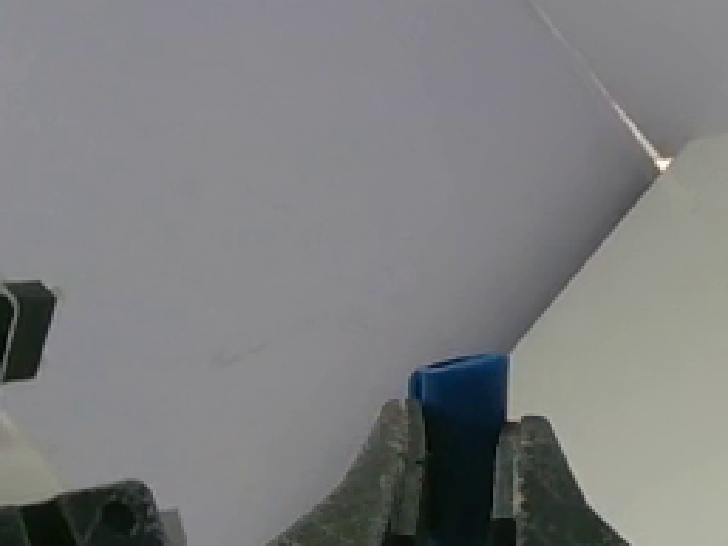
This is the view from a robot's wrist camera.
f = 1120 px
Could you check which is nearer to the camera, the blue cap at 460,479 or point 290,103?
The blue cap at 460,479.
